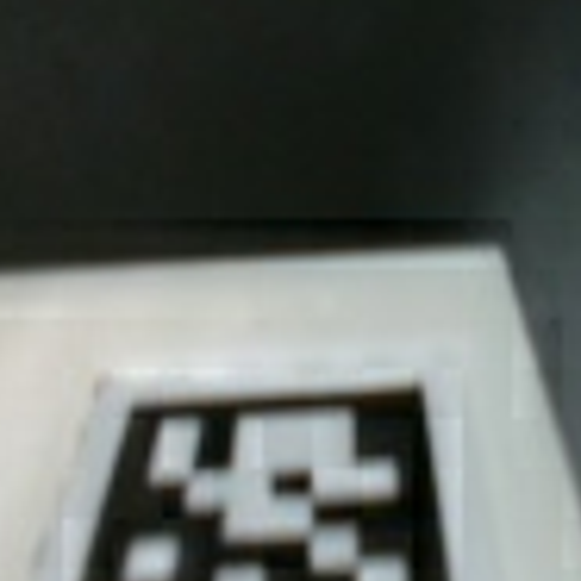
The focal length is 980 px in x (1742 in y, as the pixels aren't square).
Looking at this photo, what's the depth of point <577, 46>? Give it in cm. Approx. 9.8 centimeters
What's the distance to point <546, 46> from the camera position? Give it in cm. Approx. 9.8 centimeters
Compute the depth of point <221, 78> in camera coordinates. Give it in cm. Approx. 10.0 centimeters
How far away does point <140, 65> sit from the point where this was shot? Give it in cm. Approx. 10.0 centimeters
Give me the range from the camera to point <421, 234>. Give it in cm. Approx. 10.2 centimeters
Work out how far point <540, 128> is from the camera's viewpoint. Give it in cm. Approx. 10.0 centimeters
